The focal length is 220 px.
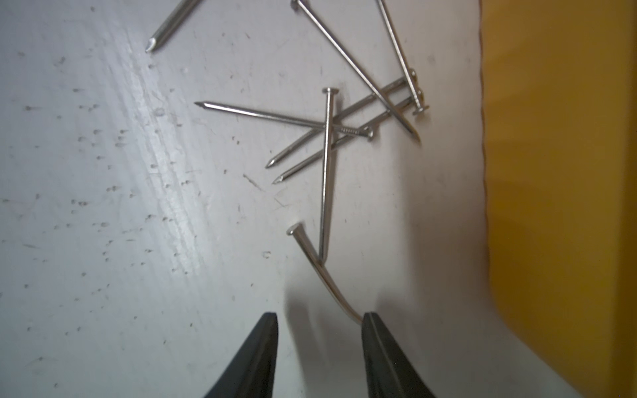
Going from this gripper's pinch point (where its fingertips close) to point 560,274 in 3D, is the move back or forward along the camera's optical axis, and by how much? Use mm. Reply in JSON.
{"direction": "back", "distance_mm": 19}

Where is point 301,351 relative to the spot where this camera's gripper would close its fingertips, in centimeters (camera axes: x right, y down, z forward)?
(-0.9, 2.2, 1.7)

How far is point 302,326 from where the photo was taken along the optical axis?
0.363 ft

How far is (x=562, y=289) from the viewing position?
76 millimetres

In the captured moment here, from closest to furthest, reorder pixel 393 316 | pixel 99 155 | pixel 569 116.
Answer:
pixel 569 116 < pixel 99 155 < pixel 393 316

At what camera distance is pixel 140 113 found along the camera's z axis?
8.9 cm

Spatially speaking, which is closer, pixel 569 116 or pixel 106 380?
pixel 569 116

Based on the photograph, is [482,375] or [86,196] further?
[482,375]

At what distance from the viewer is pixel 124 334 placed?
0.101 metres

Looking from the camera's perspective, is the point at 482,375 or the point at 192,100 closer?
the point at 192,100

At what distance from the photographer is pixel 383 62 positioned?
3.82 inches

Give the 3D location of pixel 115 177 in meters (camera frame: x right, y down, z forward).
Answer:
(-0.084, -0.007, 0.092)

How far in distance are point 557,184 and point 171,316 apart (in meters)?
0.160

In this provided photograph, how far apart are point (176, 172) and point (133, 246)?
1.40 inches

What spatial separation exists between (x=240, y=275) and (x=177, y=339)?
4.1cm

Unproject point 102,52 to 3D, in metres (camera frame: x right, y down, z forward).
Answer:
(-0.083, -0.051, 0.085)

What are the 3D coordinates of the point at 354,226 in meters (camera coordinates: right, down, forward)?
(0.017, 0.013, 0.106)

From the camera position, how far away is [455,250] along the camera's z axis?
11.5 centimetres

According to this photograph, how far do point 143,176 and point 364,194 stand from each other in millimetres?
95

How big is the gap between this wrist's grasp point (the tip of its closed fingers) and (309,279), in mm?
19

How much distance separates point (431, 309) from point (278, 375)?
85 mm

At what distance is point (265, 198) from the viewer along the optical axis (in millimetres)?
100

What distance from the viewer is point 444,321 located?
4.74 inches

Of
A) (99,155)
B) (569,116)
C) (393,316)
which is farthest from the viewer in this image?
(393,316)

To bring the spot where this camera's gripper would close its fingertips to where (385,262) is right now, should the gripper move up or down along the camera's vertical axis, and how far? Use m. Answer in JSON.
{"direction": "up", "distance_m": 0.020}

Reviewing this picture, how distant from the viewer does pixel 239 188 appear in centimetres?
9.8
